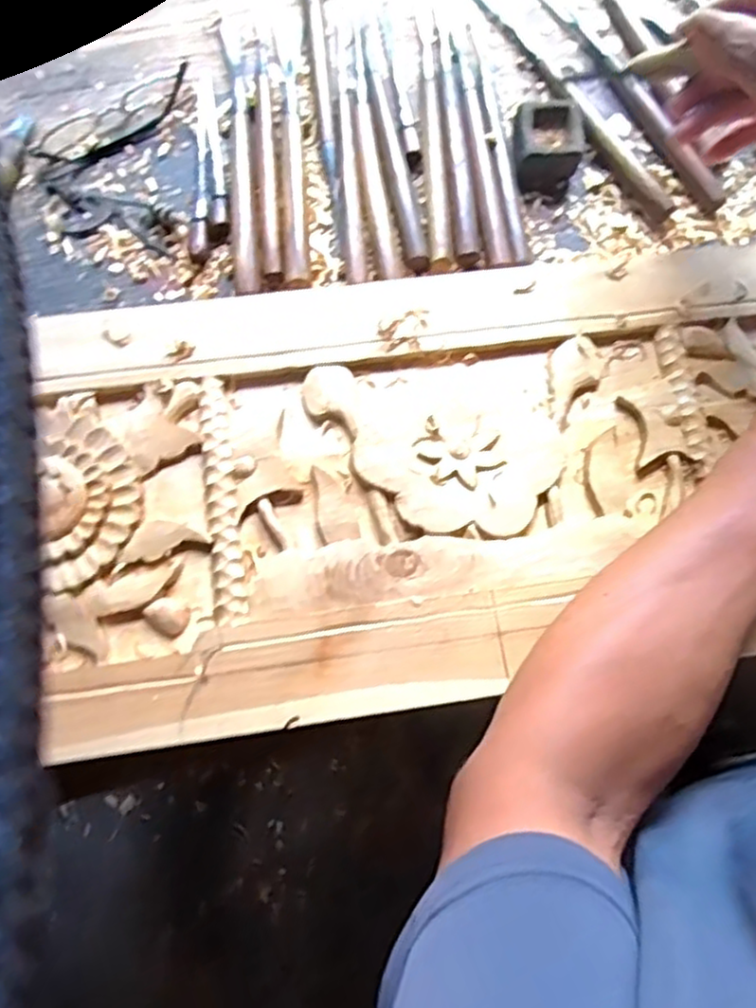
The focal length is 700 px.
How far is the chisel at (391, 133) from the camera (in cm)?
52.7
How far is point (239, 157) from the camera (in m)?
0.507
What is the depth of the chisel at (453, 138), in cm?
53.0
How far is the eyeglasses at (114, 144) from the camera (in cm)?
51.1
